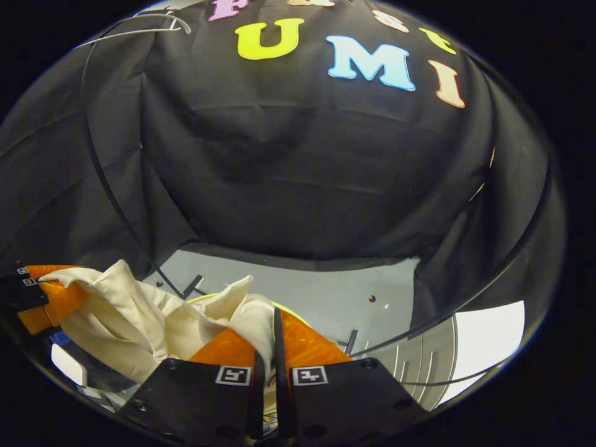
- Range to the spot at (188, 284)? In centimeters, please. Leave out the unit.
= 83.3
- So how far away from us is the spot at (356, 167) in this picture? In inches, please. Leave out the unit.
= 28.9
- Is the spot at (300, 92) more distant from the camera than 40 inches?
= no
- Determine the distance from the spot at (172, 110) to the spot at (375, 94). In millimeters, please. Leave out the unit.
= 789
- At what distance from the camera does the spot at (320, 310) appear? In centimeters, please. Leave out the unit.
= 85.9
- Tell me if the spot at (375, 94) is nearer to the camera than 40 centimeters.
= no
